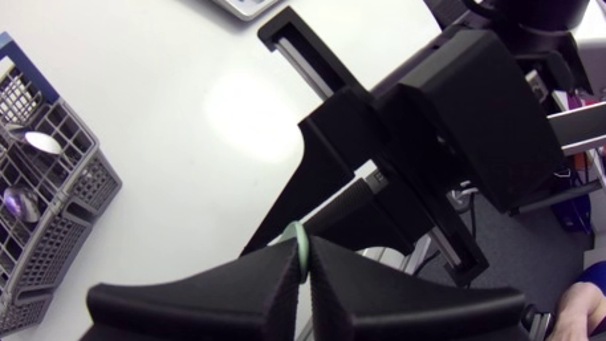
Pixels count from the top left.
Any idea how far point (356, 206) is from the white tabletop at (187, 109)? No need to be exact.
30 centimetres
The white tabletop at (187, 109) or point (356, 206): which one is farther away from the camera?
the white tabletop at (187, 109)
Point (118, 165) — depth? No need to be exact.
30 centimetres
Of point (550, 235) and point (393, 110), which has the smaller depth?
point (393, 110)
Tell me how far into the scene point (360, 136) sits, measured from the camera. No need to be exact.
12 centimetres
How far apart, point to point, are point (251, 108) and point (118, 165)? No need to be exact.
18 centimetres
Compared with point (407, 173), is point (251, 108) closer to the camera?
no
